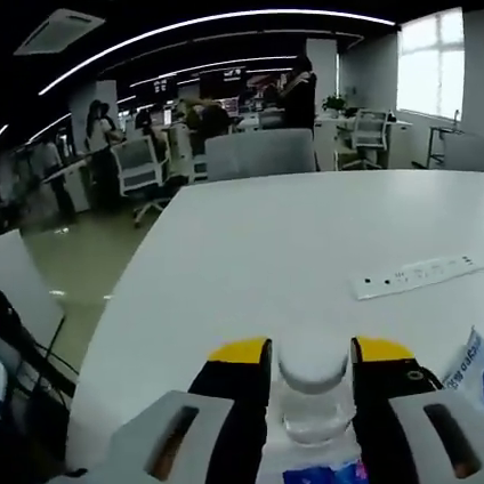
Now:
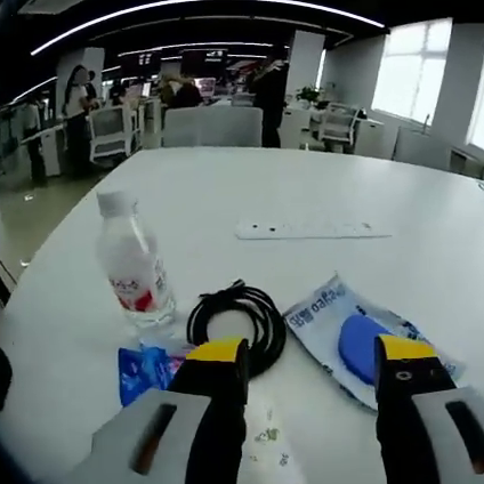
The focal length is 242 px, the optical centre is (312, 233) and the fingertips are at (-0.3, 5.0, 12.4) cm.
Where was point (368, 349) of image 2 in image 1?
out of view
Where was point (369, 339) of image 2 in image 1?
out of view
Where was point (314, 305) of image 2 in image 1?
[462, 364]
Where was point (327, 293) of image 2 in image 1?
[470, 350]
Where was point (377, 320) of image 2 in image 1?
out of view
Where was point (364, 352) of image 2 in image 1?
out of view
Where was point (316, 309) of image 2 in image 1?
[465, 368]
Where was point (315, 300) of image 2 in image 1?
[463, 360]
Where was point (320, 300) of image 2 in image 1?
[466, 359]
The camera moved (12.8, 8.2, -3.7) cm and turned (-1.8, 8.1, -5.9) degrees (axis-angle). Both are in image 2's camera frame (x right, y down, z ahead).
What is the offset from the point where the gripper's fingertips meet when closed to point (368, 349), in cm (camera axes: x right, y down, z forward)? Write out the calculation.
Same point in image 1: out of view, so can't triangulate
Depth by eye ≈ 24.2 cm
Right of the camera ≈ 6.3 cm
Down from the camera ≈ 13.0 cm
Offset = (right, down, depth) - fingertips = (6.3, 13.0, 24.2) - (-0.3, 5.0, 12.4) = (6.6, 8.0, 11.8) cm
If I closed now, would that point be between the fingertips? no
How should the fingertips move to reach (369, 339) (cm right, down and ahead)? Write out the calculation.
Same point in image 1: out of view, so can't triangulate
Depth by eye ≈ 25.4 cm
Right of the camera ≈ 6.6 cm
Down from the camera ≈ 12.3 cm
Offset = (right, down, depth) - fingertips = (6.6, 12.3, 25.4) - (-0.3, 5.0, 12.4) = (6.9, 7.3, 13.0) cm
If I closed now, would that point be between the fingertips? no
